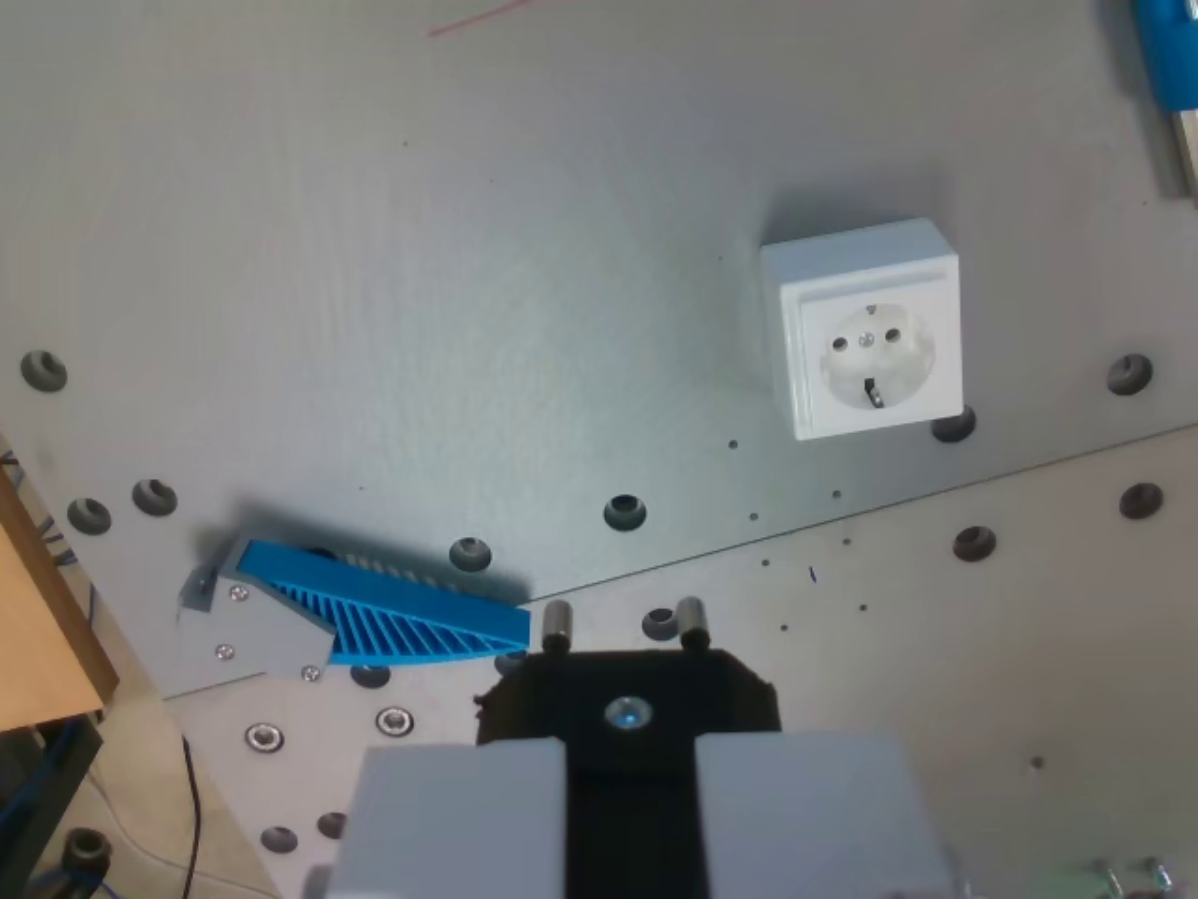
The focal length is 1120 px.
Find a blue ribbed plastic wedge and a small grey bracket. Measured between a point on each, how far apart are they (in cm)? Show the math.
Blue ribbed plastic wedge: at (388, 618), depth ≈ 46.1 cm
Small grey bracket: at (276, 637), depth ≈ 45.5 cm
Difference across the image ≈ 4.4 cm
Depth difference = 46.1 − 45.5 = 0.6 cm
Straight-line distance = √(difference across the image² + depth difference²) = √(4.4² + 0.6²) = 4.4 cm
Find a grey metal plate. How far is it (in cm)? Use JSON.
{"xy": [380, 281], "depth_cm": 43.3}
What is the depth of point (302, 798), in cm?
54.4
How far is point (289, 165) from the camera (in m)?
0.41
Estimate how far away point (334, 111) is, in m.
0.40
